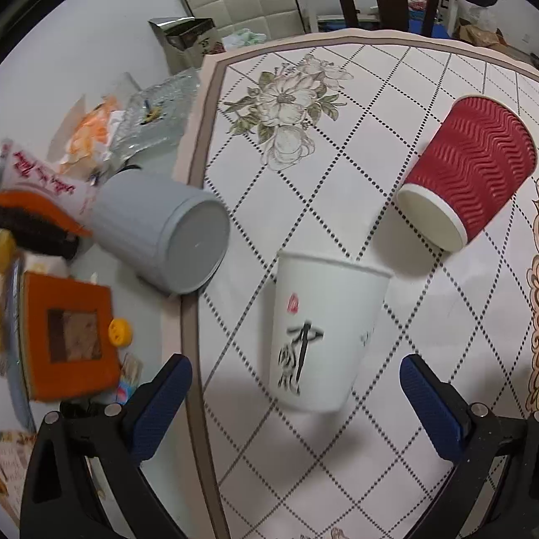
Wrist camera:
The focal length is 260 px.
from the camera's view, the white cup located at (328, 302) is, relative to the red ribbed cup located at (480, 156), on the left.
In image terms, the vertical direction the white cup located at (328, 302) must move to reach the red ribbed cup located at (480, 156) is up.
